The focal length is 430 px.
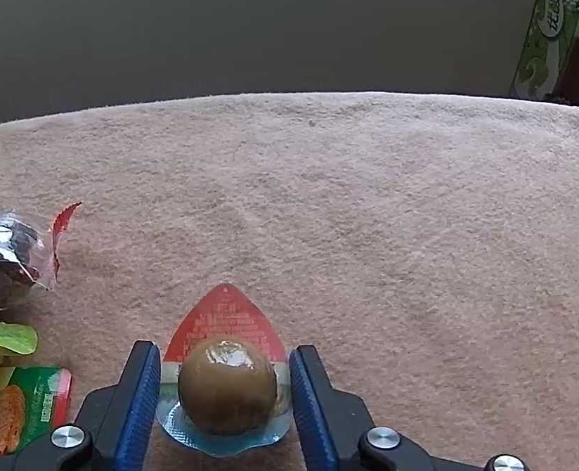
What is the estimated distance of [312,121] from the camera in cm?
22.0

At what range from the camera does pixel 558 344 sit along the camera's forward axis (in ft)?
0.470

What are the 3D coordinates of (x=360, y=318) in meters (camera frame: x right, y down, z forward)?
(0.025, 0.029, 0.149)

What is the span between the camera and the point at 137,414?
0.082 meters

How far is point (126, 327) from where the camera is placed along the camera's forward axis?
5.56 inches

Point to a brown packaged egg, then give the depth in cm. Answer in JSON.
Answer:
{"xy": [229, 396], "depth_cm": 10.2}

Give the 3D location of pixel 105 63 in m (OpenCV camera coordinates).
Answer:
(-0.283, -0.277, 0.604)

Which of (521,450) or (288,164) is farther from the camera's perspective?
(288,164)

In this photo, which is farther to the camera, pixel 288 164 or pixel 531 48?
pixel 531 48

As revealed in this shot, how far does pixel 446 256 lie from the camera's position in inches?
6.63

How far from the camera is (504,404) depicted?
128 mm

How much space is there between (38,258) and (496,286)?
0.170 m

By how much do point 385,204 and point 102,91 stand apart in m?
0.614

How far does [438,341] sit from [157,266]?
0.353 feet

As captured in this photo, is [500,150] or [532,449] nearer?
[532,449]

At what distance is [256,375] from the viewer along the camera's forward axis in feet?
0.351

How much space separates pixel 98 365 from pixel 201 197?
8.4cm

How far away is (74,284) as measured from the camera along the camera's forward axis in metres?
0.151

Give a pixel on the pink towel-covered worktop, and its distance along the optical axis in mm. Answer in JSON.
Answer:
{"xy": [427, 259], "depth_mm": 167}
